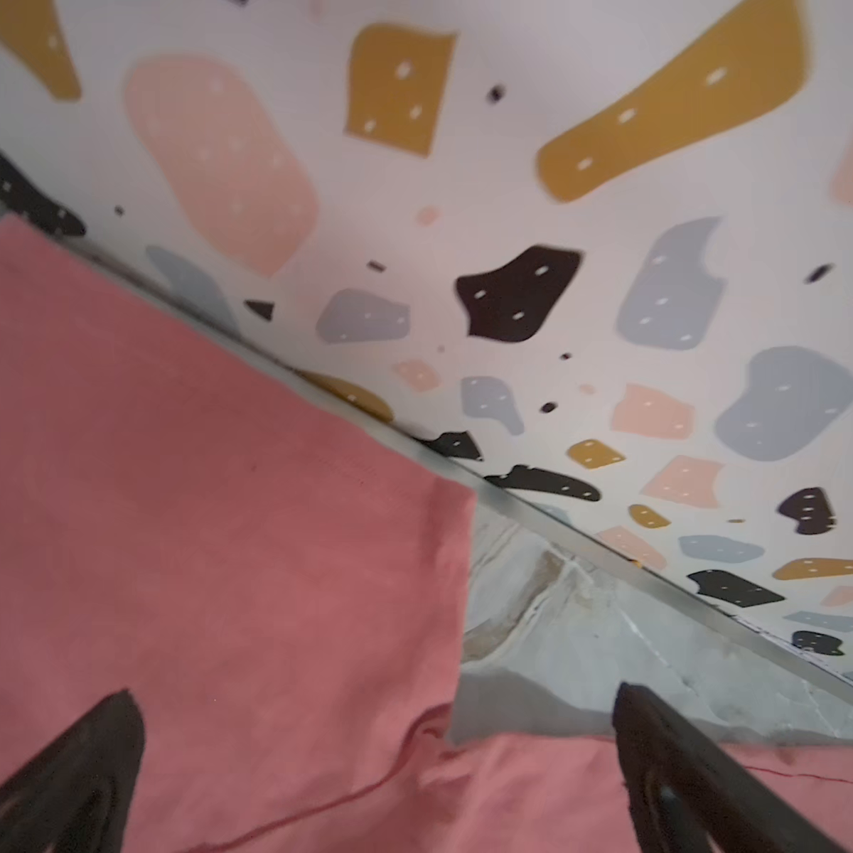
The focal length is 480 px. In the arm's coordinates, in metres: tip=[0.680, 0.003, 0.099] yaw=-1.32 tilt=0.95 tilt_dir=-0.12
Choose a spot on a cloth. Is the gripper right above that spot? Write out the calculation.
Cloth: pixel (77, 513)
Where the gripper would land: (270, 701)
Offset right in the picture ≈ -0.065 m
Offset up in the picture ≈ 0.050 m
Picture right, in the arm's axes = (cos(yaw), sin(yaw)) = (cos(-1.32), sin(-1.32)) = (0.248, -0.969)
Picture up, in the arm's axes = (-sin(yaw), cos(yaw)) = (0.969, 0.248)
Move = offset right × picture right + offset up × picture up = -0.065 × (0.248, -0.969) + 0.050 × (0.969, 0.248) = (0.032, 0.075) m
New position = tip + move = (0.680, 0.003) + (0.032, 0.075) = (0.712, 0.078) m
Length of the move = √(0.032² + 0.075²) = 0.082 m
Lined up (within 0.02 m)? 0.082 ≥ 0.02, so no
